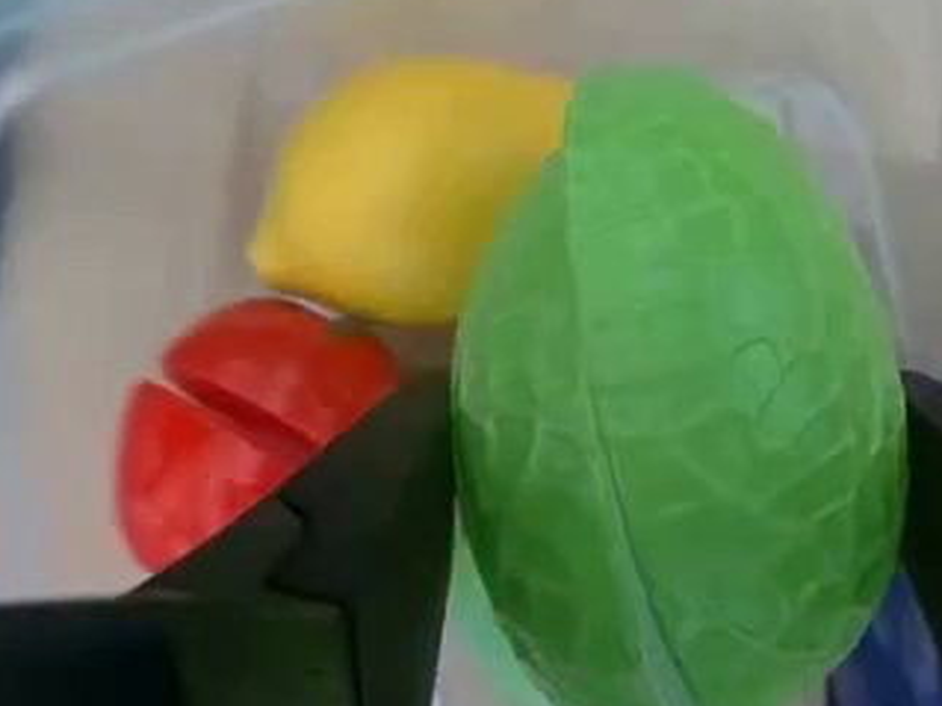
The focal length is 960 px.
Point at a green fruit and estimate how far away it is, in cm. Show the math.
Pixel: (677, 353)
Endpoints: (456, 425), (902, 425)
Size in pixels = 902 - 456 = 446 px
Real size: about 4.5 cm
Depth = focal length * real size / size in pixels = 960 * 4.5 / 446 = 9.7 cm
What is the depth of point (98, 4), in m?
0.131
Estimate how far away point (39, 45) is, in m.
0.141
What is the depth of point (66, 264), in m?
0.207
